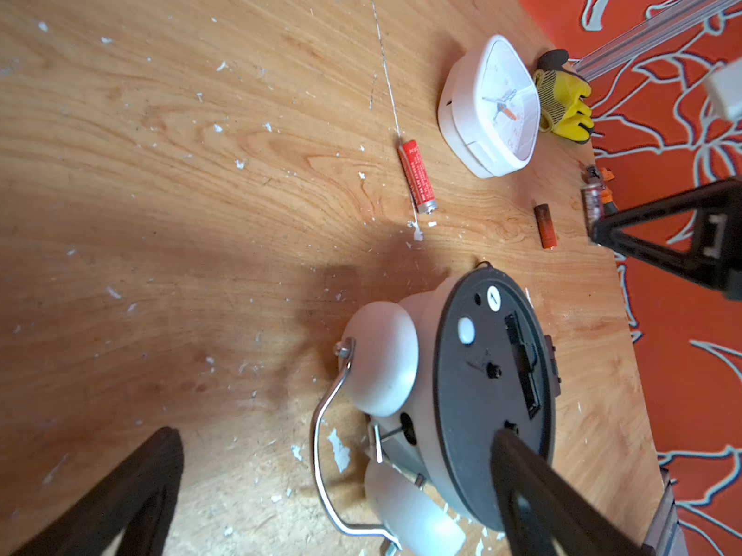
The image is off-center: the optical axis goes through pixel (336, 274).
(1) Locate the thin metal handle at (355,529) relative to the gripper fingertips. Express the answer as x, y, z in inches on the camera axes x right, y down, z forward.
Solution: (0.2, 2.1, 1.5)
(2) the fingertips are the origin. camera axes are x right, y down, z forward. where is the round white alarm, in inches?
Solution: (4.6, -6.7, 6.2)
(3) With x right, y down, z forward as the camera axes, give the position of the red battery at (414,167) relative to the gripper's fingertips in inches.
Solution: (1.9, -4.6, 4.9)
